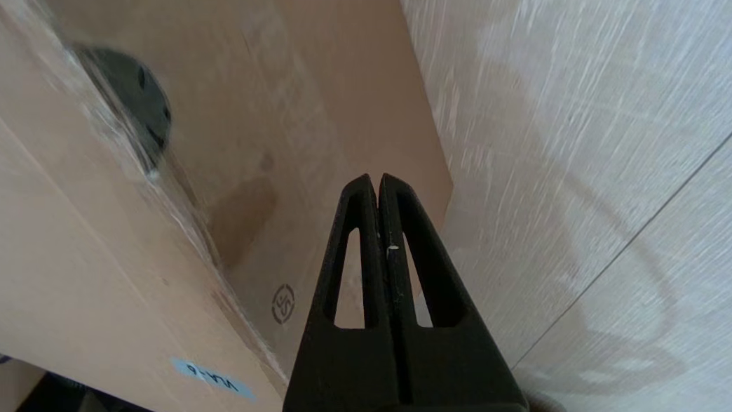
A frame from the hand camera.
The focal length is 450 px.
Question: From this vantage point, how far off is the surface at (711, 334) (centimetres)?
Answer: Approx. 28.5 centimetres.

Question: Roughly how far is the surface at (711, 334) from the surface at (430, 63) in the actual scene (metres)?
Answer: Approx. 0.242 metres.

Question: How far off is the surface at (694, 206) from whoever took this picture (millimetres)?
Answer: Approx. 226 millimetres.

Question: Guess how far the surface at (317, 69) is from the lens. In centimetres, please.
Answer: Approx. 14.0 centimetres.

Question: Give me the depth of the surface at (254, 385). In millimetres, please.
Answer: Approx. 140 millimetres.

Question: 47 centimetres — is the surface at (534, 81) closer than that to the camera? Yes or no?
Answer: Yes.

